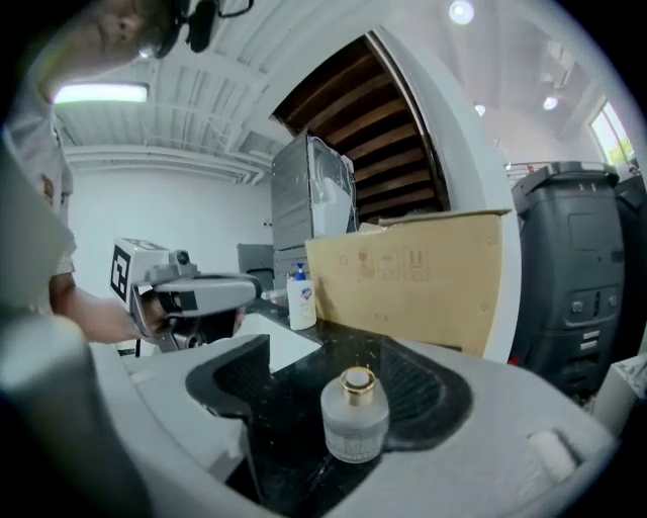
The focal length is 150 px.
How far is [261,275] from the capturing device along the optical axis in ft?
7.667

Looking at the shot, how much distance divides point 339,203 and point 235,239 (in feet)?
6.415

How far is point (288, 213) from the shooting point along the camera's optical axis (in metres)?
1.065

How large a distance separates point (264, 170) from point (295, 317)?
249.2 centimetres

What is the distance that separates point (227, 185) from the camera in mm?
2153

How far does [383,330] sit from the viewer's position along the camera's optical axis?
1.183ft

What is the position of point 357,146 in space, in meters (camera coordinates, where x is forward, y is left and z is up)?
(1.587, -0.386, 1.343)

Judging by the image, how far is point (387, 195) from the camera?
2.063 m

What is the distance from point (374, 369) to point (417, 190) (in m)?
2.220

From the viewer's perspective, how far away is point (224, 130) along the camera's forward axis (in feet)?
4.741

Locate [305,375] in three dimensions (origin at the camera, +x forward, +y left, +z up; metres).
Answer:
(0.235, 0.035, -0.215)

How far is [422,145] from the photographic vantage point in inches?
48.23

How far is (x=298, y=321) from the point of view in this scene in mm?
445

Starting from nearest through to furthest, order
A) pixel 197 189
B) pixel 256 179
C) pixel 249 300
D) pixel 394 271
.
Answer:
pixel 249 300, pixel 394 271, pixel 197 189, pixel 256 179

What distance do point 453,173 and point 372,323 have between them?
3.958 feet

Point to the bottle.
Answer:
[355, 419]

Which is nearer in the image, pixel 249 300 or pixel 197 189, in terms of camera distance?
pixel 249 300

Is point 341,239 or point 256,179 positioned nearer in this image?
point 341,239
